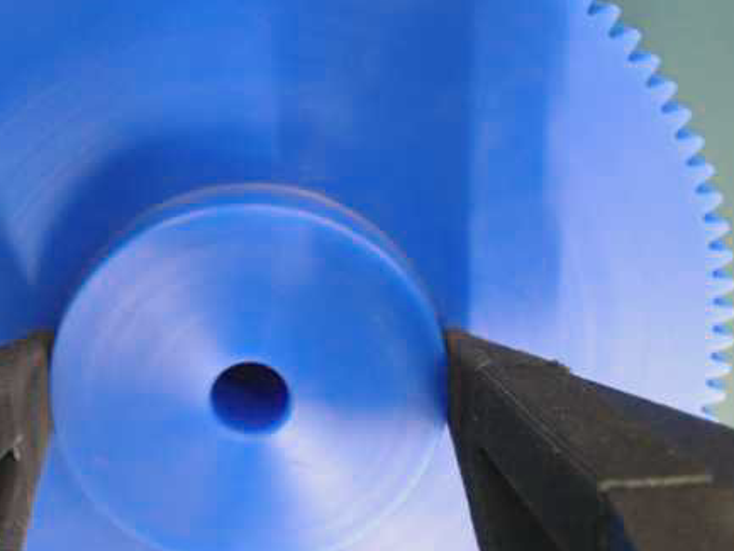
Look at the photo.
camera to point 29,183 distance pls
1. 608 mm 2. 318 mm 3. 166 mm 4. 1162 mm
3
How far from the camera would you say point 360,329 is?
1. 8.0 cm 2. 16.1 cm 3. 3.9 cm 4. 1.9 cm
2
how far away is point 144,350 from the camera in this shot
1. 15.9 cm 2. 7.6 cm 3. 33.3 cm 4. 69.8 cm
1
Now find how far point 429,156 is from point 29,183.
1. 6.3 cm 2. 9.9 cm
1
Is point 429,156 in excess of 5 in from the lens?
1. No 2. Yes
2
